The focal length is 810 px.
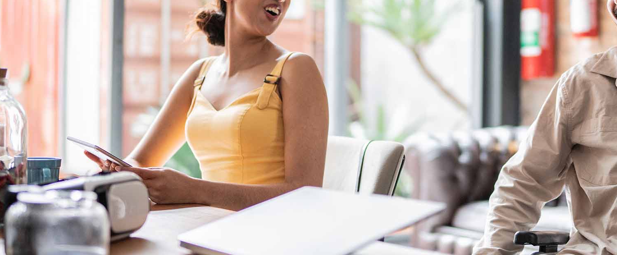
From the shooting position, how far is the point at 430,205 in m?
0.95

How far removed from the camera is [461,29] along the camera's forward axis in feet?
18.3

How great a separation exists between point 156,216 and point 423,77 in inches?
179

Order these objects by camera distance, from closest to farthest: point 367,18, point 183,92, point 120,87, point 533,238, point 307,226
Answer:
point 307,226 → point 533,238 → point 183,92 → point 120,87 → point 367,18

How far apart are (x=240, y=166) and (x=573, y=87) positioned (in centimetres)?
88

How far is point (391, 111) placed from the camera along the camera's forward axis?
5.61 metres

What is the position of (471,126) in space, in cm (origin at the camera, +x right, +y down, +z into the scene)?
(107, -1, 527)

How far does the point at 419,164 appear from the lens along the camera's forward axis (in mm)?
4332

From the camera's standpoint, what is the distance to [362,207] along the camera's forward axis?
1001 mm

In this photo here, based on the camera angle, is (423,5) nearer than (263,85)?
No

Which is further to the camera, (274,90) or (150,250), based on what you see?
(274,90)

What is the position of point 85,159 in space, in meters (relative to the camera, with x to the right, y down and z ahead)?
(-1.09, 0.16, 4.09)

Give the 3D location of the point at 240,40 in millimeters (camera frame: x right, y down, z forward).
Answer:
(-189, -240, 2273)

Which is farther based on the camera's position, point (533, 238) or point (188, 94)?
point (188, 94)

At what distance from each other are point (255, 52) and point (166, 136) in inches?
13.6

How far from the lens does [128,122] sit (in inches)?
165

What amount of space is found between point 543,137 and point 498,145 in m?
2.40

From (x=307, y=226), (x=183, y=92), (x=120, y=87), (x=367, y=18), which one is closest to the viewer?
(x=307, y=226)

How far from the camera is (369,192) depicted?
5.96 feet

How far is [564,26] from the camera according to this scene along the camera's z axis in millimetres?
4889

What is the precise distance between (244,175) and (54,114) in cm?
239

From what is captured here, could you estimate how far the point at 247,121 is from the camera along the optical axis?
2.03 meters

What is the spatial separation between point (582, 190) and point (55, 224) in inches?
58.1
